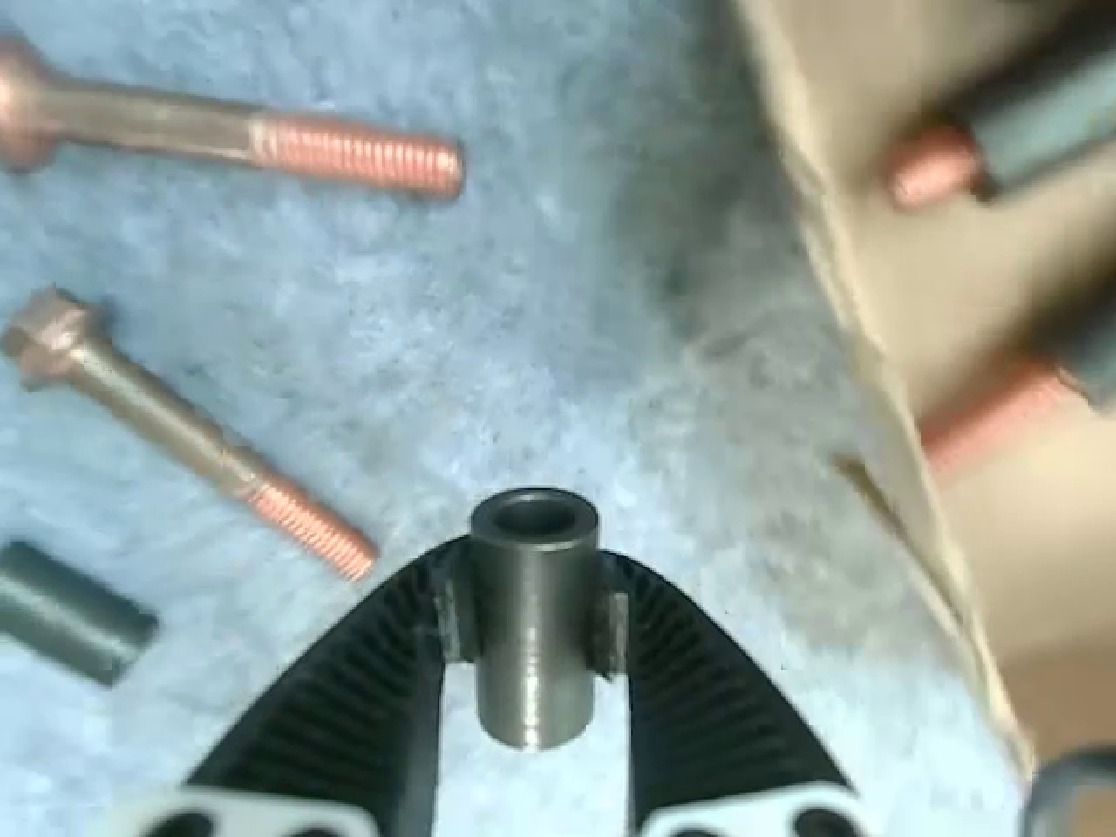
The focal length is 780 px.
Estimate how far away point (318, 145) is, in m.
0.116
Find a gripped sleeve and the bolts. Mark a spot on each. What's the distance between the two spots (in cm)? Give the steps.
Gripped sleeve: at (536, 611), depth: about 11.1 cm
Bolts: at (933, 170), depth: about 11.1 cm
Difference across the image: about 8.3 cm
Depth difference = 11.1 - 11.1 = 0.0 cm
Total distance = sqrt(difference across the image^2 + depth difference^2) = sqrt(8.3^2 + 0.0^2) = 8.3 cm
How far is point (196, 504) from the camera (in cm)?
15.9
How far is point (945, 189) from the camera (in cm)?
11.2
